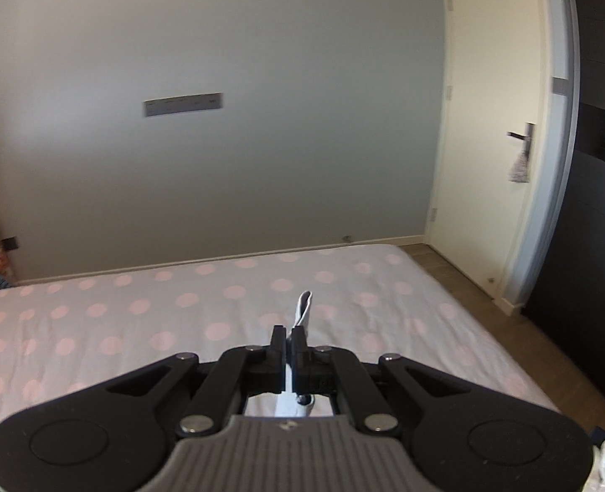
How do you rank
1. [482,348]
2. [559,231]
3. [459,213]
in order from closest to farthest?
[482,348] → [559,231] → [459,213]

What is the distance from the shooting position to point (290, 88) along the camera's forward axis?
162.0 centimetres

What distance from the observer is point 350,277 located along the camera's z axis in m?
1.060

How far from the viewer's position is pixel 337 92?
170.5cm

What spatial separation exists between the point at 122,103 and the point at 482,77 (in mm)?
2150

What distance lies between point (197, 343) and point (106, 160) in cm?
131.4

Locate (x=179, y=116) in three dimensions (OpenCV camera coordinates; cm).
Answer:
(-65.9, -70.9, 151.1)

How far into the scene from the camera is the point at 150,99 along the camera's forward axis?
141.9 cm

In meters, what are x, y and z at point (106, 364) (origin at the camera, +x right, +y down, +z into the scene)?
(-0.497, 0.297, 0.641)

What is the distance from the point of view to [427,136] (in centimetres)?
201.2

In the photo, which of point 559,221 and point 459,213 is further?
point 459,213

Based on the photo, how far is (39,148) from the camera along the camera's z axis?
1.276 meters

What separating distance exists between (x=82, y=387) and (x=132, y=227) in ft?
4.206

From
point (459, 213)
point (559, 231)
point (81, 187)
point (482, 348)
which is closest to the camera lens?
point (482, 348)

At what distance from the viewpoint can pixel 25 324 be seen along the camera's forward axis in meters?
0.698

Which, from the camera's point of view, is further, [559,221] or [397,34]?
[397,34]

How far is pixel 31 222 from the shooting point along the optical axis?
1423mm

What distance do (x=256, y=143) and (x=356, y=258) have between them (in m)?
0.936

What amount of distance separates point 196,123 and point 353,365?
68.24 inches

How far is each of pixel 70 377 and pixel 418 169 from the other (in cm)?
225.7

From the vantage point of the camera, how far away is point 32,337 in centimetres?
66.0

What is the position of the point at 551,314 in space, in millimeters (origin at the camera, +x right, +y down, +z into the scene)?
(1468, 379, 1378)
